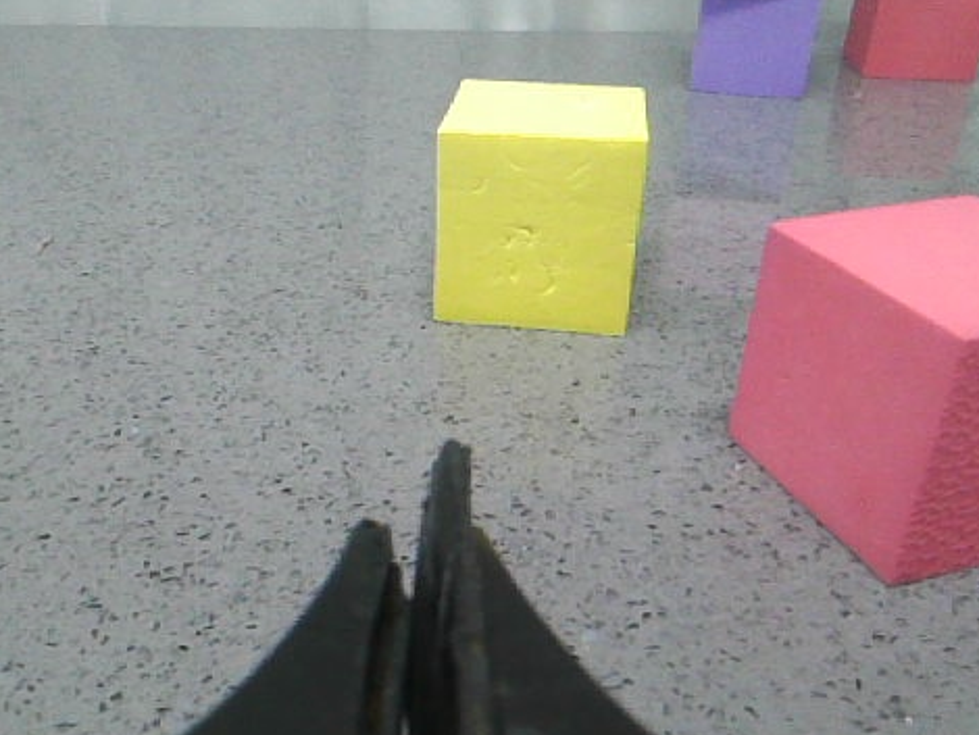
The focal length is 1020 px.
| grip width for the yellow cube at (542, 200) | 0.060 metres |
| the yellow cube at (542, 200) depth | 0.297 metres |
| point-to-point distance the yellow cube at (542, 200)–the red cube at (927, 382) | 0.127 metres |
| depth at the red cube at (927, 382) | 0.198 metres |
